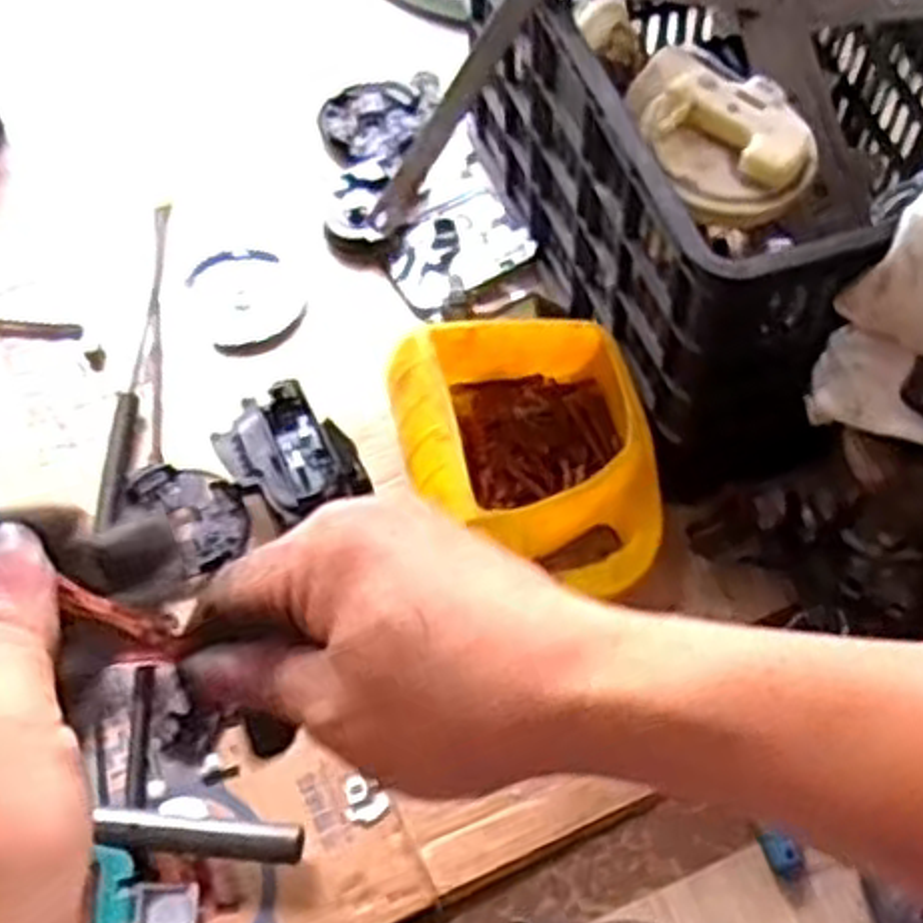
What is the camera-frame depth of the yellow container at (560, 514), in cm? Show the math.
Edges: (583, 320), (585, 595)
Physical size parallel to the image plane ≈ 20.7 cm
Apparent size = √((585 − 583)² + (595 − 320)²) = 275 px
Focal length ≈ 1160 px
Distance = focal length × physical size / apparent size = 1160 × 20.7 / 275 = 87.3 cm
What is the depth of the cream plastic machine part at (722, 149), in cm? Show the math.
Edges: (660, 49), (782, 215)
Physical size parallel to the image plane ≈ 14.1 cm
Apparent size = √((782 − 660)² + (215 − 49)²) = 206 px
Distance = focal length × physical size / apparent size = 1160 × 14.1 / 206 = 79.4 cm
